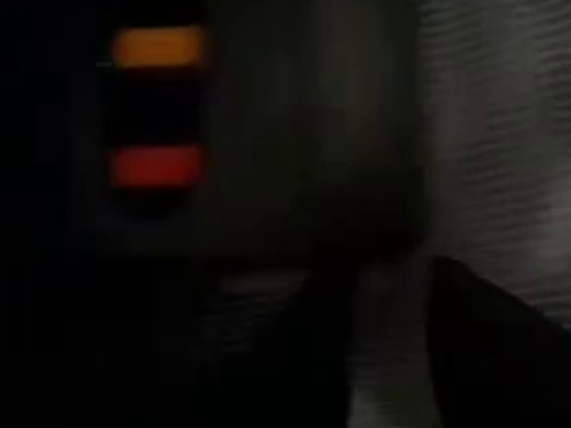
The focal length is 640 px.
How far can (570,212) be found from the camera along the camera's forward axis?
124mm

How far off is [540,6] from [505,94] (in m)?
0.019

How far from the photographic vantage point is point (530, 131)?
0.128m

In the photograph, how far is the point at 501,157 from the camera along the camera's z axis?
0.132 metres

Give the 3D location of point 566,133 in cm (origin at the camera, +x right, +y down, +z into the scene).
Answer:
(5.7, -1.6, 12.4)

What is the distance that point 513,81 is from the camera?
5.12 inches

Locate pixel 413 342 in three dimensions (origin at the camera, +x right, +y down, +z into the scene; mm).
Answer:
(25, 26, 126)

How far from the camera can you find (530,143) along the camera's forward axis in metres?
0.128

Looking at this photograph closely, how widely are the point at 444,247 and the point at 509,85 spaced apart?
1.47 inches

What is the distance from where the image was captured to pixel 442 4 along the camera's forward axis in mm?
139

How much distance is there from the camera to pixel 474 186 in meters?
0.134

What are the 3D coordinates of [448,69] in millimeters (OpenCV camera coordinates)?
(36, -32, 137)

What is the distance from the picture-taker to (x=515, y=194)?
130mm

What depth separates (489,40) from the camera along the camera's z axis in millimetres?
133
